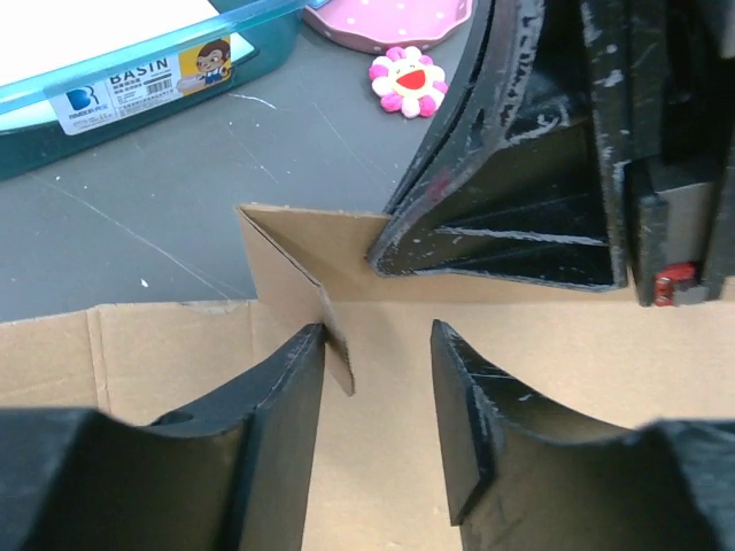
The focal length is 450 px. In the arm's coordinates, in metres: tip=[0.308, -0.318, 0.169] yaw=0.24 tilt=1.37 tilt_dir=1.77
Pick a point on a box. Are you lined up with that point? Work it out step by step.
Box: at (108, 80)
Going straight down, the gripper lands at: (340, 419)
Gap right in the image ≈ -0.161 m
Gap up in the image ≈ 0.188 m
Image right, in the arm's axes = (cos(yaw), sin(yaw)) = (cos(0.24), sin(0.24)) = (0.971, 0.238)
Image up, in the arm's axes = (-sin(yaw), cos(yaw)) = (-0.238, 0.971)
Move = gap right × image right + gap up × image up = -0.161 × (0.971, 0.238) + 0.188 × (-0.238, 0.971) = (-0.201, 0.144) m
Goal = tip + move = (0.308, -0.318) + (-0.201, 0.144) = (0.107, -0.174) m
Distance to move = √((-0.201)² + 0.144²) = 0.247 m
Lined up (within 0.02 m)? 0.247 ≥ 0.02, so no
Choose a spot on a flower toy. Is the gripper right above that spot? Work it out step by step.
Flower toy: at (409, 85)
Going straight down, the gripper lands at: (340, 419)
Gap right in the image ≈ 0.046 m
Gap up in the image ≈ 0.276 m
Image right, in the arm's axes = (cos(yaw), sin(yaw)) = (cos(0.24), sin(0.24)) = (0.971, 0.238)
Image up, in the arm's axes = (-sin(yaw), cos(yaw)) = (-0.238, 0.971)
Move = gap right × image right + gap up × image up = 0.046 × (0.971, 0.238) + 0.276 × (-0.238, 0.971) = (-0.021, 0.279) m
Goal = tip + move = (0.308, -0.318) + (-0.021, 0.279) = (0.287, -0.039) m
Distance to move = √((-0.021)² + 0.279²) = 0.280 m
Lined up (within 0.02 m)? 0.280 ≥ 0.02, so no
